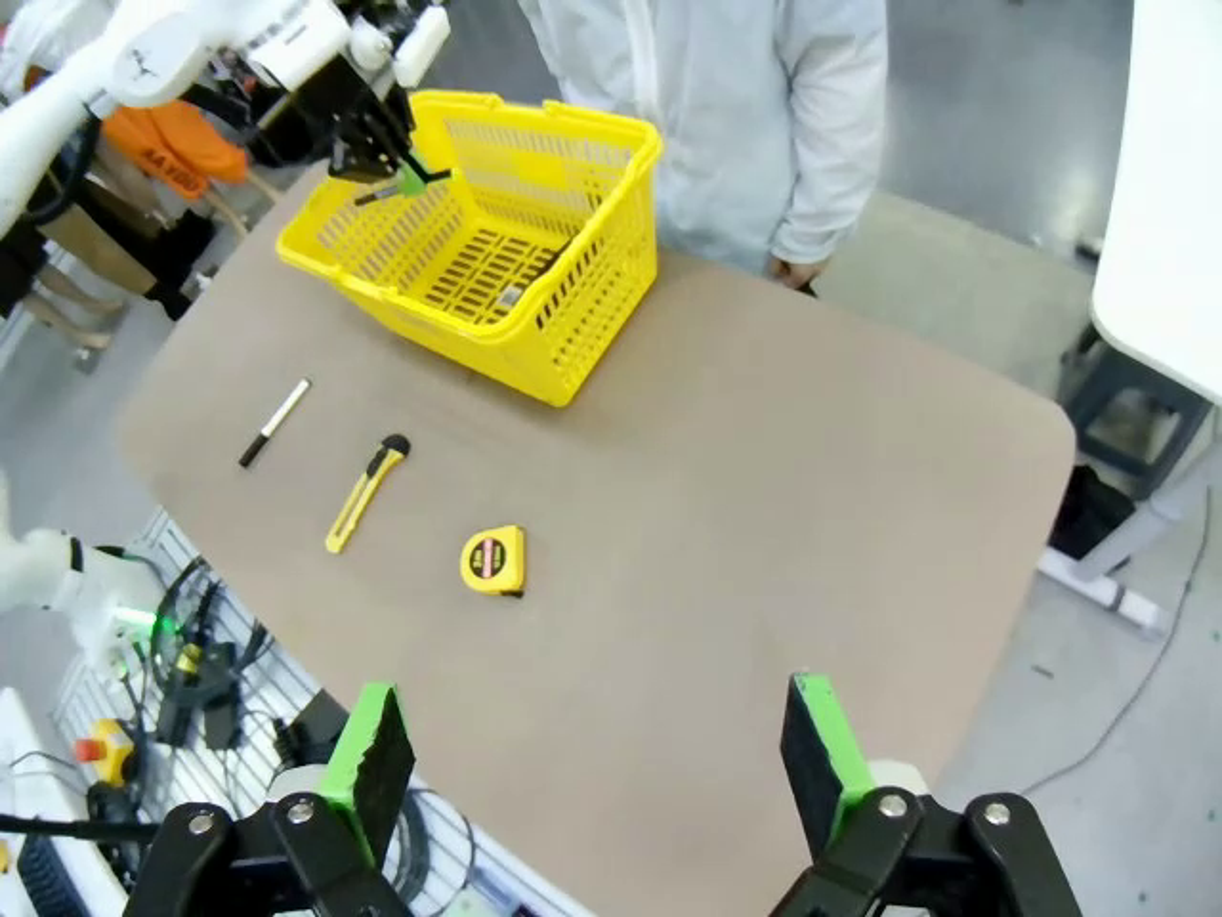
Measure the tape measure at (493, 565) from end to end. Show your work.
Physical size: about 6.2 cm
Edge pixels: (493, 528), (493, 595)
Size in pixels = 595 - 528 = 67 px
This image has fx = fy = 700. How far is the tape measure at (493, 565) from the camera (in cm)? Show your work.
Distance from the camera = focal length * physical size / size in pixels = 700 * 6.2 / 67 = 64.8 cm
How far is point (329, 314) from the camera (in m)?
0.856
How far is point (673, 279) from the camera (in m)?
0.726
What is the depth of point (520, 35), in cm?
264.3
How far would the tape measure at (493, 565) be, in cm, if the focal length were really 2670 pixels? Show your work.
Distance from the camera = focal length * physical size / size in pixels = 2670 * 6.2 / 67 = 247.1 cm
